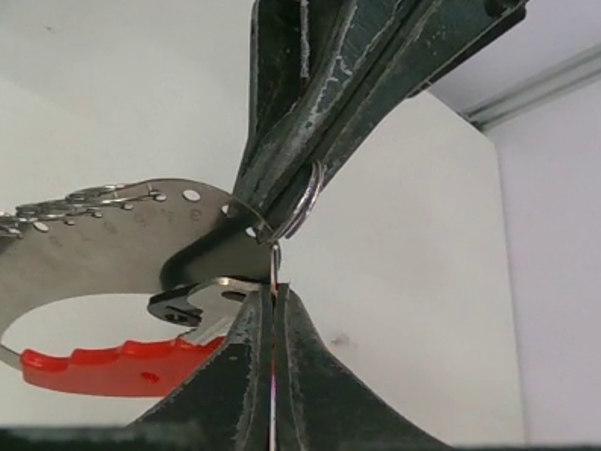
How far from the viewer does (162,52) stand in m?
0.555

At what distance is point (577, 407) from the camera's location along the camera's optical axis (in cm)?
75.7

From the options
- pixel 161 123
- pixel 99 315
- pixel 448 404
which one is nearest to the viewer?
pixel 99 315

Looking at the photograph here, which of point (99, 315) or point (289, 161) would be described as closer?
point (289, 161)

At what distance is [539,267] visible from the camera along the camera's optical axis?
857mm

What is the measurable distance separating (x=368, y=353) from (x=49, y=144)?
0.348 m

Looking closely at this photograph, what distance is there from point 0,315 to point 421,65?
0.447 ft

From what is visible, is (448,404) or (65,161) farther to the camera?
(448,404)

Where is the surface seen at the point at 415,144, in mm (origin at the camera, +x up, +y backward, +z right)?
(99, -810, 140)

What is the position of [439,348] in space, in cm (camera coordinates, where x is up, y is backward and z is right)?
(-13.4, -71.2, 15.0)

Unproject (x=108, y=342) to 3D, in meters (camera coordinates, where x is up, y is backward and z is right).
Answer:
(-0.080, -0.438, -0.131)

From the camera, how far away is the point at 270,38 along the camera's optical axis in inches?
7.39

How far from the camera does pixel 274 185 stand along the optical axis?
15.4cm

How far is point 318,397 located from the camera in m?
0.086

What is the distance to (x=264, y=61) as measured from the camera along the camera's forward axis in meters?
0.185

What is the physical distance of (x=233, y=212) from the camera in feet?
0.515

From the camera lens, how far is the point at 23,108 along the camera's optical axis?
44.6 centimetres

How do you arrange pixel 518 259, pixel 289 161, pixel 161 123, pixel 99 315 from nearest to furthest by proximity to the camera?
pixel 289 161 < pixel 99 315 < pixel 161 123 < pixel 518 259

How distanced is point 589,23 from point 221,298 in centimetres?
82.5

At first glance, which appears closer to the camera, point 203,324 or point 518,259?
point 203,324

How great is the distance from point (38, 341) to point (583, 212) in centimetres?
68.6

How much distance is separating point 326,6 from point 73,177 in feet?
1.084

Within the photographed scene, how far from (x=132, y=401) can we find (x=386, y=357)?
28.6cm
